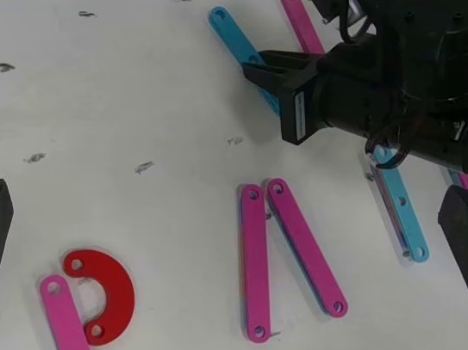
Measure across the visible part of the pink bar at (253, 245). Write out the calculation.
Physical span: about 12.9 cm
Endpoints: (251, 185), (258, 342)
Span in the image = sqrt((258 - 251)^2 + (342 - 185)^2) = 157 px
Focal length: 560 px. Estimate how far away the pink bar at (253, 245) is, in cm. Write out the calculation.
Distance from the camera = focal length * physical span / span in the image = 560 * 12.9 / 157 = 46.0 cm
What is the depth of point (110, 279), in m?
0.412
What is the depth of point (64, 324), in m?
0.387
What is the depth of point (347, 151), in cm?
52.6
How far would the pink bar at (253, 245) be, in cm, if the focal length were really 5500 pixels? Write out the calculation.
Distance from the camera = focal length * physical span / span in the image = 5500 * 12.9 / 157 = 451.9 cm
